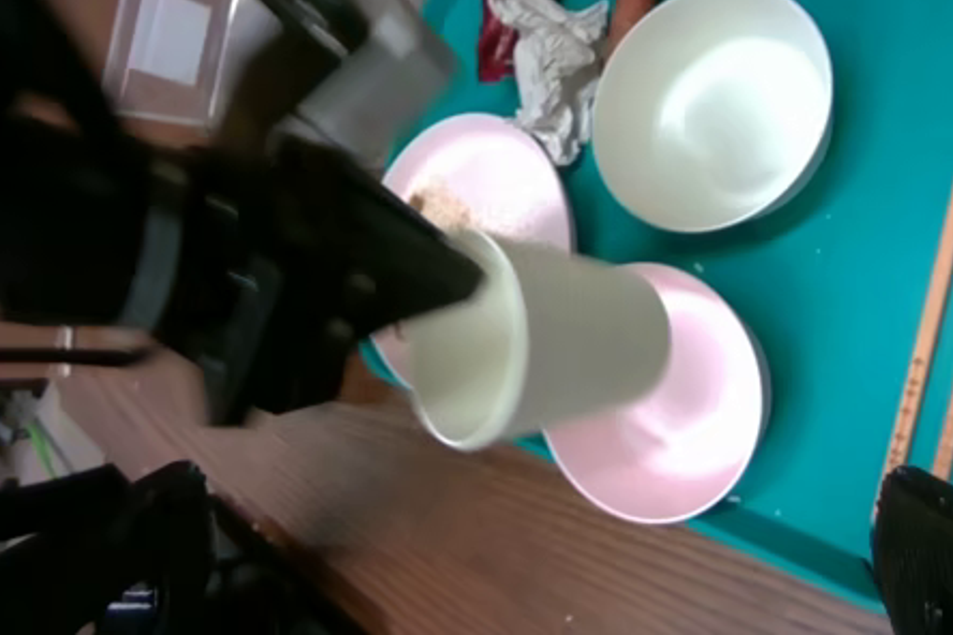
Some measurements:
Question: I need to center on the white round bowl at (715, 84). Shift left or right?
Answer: right

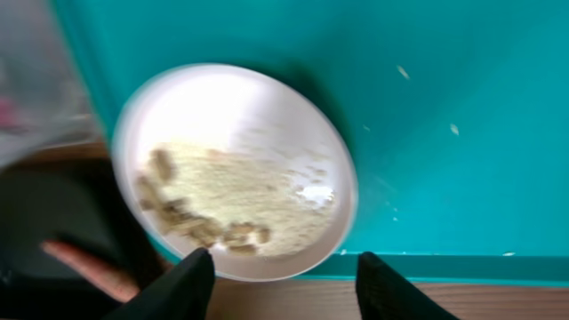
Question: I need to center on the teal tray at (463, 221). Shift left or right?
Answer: right

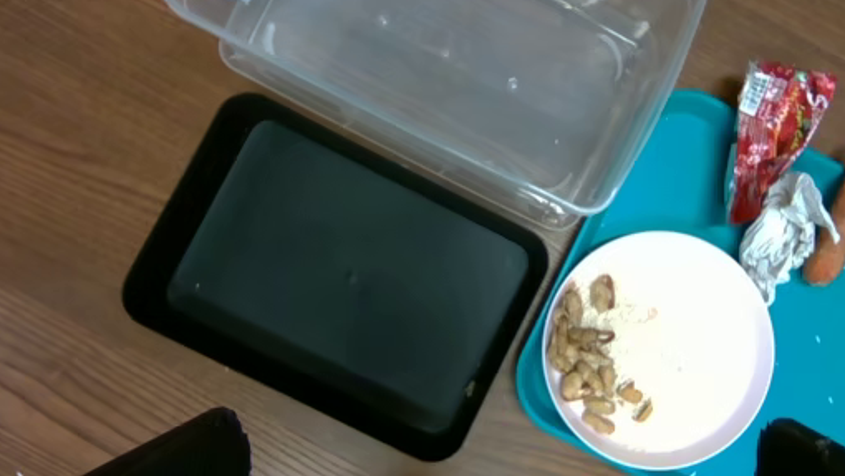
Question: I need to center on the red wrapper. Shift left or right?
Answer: right

